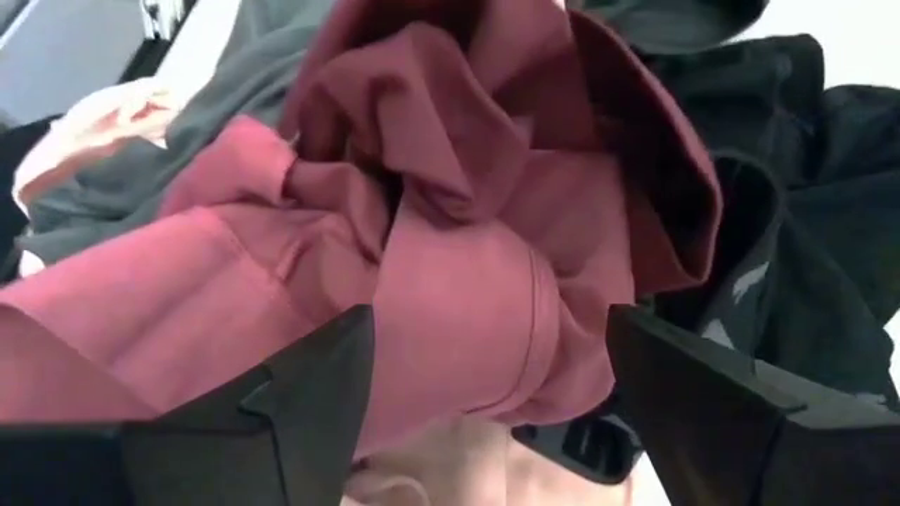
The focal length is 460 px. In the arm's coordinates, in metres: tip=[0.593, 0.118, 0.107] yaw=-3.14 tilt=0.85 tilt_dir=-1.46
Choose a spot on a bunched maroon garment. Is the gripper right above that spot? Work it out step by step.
Bunched maroon garment: at (464, 239)
Going straight down, the gripper lands at: (493, 332)
Offset right in the picture ≈ -0.006 m
Offset up in the picture ≈ 0.025 m
Picture right, in the arm's axes = (cos(yaw), sin(yaw)) = (cos(-3.14), sin(-3.14)) = (-1.000, -0.002)
Picture up, in the arm's axes = (-sin(yaw), cos(yaw)) = (0.002, -1.000)
Move = offset right · picture right + offset up · picture up = -0.006 · (-1.000, -0.002) + 0.025 · (0.002, -1.000) = (0.006, -0.025) m
New position = tip + move = (0.593, 0.118) + (0.006, -0.025) = (0.599, 0.093) m
Length of the move = √(0.006² + (-0.025)²) = 0.026 m
Lined up (within 0.02 m)? 0.026 ≥ 0.02, so no
